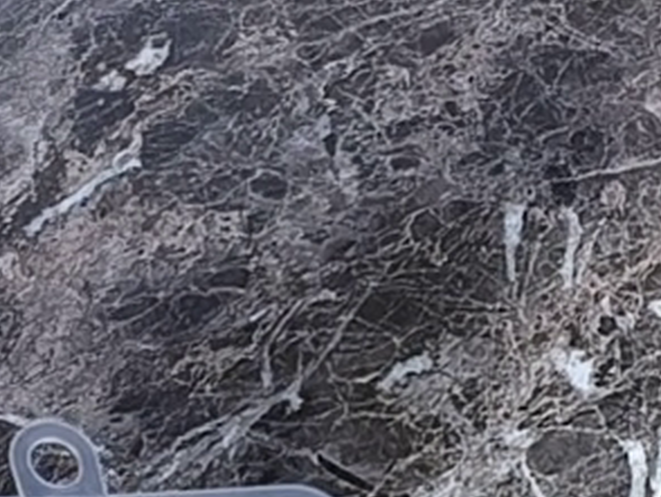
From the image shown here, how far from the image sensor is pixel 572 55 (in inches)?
9.09

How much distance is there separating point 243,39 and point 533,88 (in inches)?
3.65

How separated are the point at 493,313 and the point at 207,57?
121 millimetres

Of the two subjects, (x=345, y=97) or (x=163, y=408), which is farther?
(x=345, y=97)

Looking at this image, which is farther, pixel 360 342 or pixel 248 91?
pixel 248 91

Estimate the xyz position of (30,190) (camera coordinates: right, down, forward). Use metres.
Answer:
(-0.095, -0.020, 0.233)

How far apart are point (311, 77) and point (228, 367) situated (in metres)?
0.092

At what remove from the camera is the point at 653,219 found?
21.1cm

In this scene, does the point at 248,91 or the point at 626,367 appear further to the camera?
the point at 248,91

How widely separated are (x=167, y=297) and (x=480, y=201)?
93 millimetres

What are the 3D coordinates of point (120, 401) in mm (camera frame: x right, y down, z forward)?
(-60, 42, 209)

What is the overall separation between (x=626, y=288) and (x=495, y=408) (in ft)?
0.167

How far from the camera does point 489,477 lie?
0.193 meters

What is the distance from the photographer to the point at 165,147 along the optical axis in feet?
0.764

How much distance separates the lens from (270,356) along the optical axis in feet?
0.686

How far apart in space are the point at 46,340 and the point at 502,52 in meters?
0.164

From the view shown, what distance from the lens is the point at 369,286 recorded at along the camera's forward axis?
0.697 feet

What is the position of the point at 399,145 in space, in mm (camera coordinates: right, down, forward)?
(20, -31, 226)

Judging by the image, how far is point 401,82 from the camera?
0.232 metres

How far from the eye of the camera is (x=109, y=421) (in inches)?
8.16

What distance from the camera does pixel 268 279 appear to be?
0.708ft
